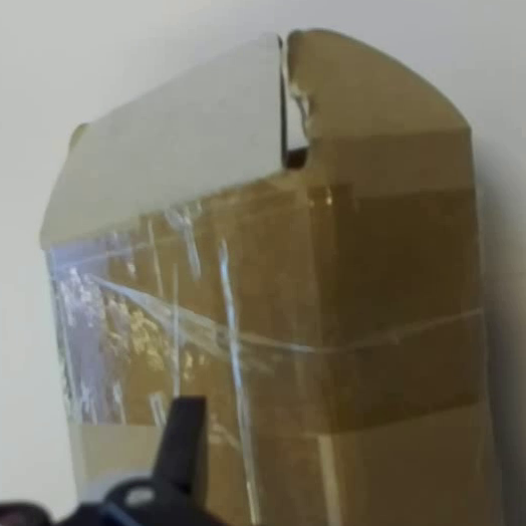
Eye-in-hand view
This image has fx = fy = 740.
Side to side, the width of the tape is about 5.9cm.
The actual distance between the dark slit at [297, 158] and the tape at [220, 278] is close to 3.4cm.
The dark slit sits 17.1cm from the camera.
